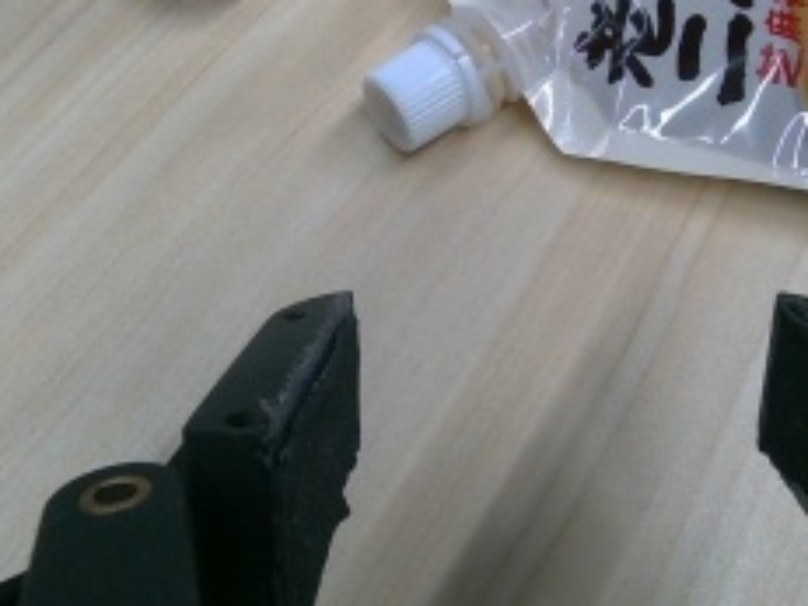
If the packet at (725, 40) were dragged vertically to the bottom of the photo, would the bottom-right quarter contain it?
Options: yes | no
yes
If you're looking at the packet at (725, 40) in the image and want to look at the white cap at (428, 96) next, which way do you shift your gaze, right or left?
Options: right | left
left
